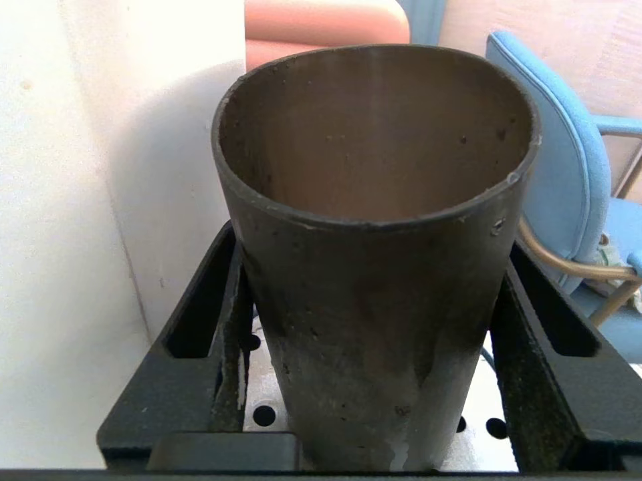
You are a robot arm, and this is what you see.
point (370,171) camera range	15 centimetres.
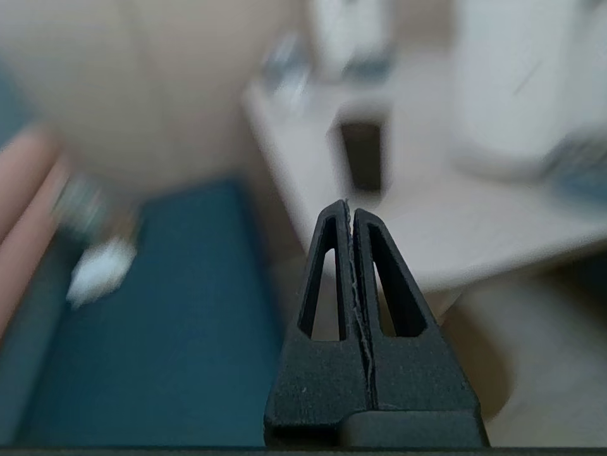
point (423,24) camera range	151 centimetres.
